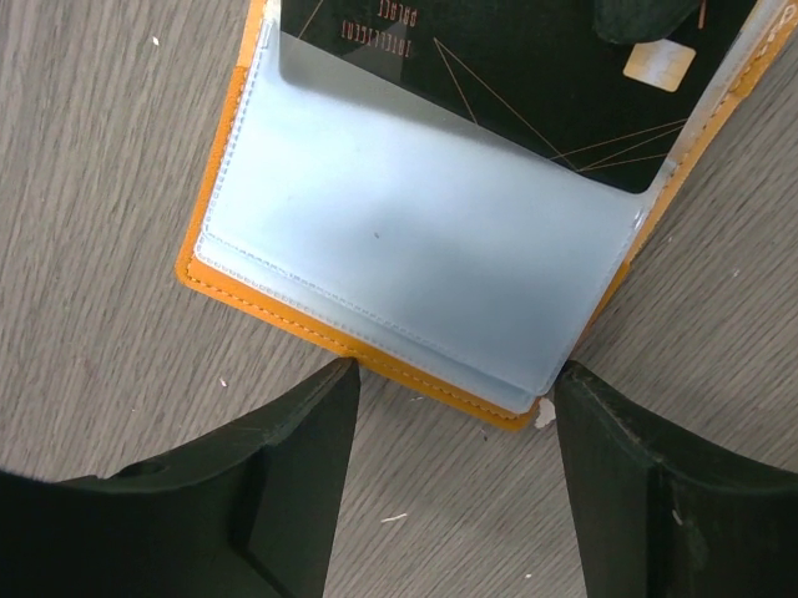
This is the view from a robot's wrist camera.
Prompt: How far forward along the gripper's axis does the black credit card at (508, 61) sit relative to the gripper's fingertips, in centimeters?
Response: 1.7 centimeters.

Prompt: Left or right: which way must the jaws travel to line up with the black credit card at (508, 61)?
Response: Right.

